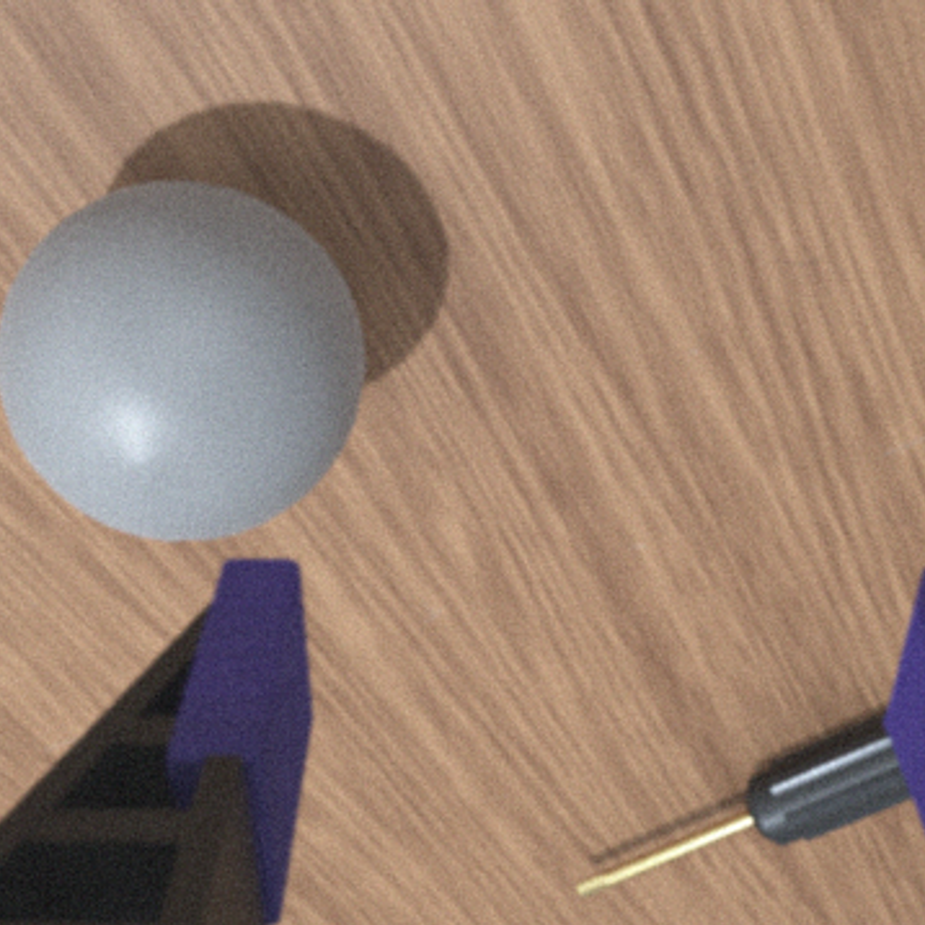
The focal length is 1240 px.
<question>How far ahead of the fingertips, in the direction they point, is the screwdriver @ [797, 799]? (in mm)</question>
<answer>It's 162 mm.</answer>
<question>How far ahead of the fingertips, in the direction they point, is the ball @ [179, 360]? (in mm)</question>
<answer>It's 109 mm.</answer>
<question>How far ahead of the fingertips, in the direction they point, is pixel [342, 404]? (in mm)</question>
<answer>It's 124 mm.</answer>
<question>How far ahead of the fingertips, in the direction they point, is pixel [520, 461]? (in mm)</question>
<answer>It's 174 mm.</answer>
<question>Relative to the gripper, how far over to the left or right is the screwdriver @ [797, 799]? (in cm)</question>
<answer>Roughly 7.6 cm to the right.</answer>
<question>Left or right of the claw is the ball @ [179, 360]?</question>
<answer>It's left for the ball @ [179, 360].</answer>
